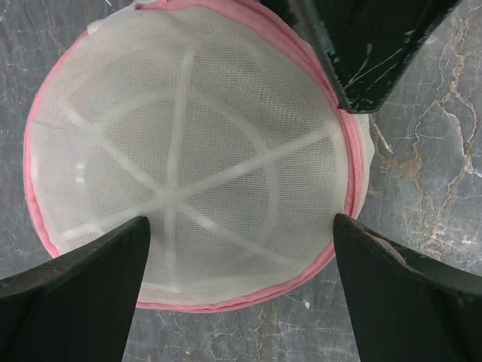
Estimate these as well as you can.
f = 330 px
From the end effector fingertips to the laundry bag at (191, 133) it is 46 millimetres.
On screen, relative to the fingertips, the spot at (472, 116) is higher.
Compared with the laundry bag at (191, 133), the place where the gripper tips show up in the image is lower.
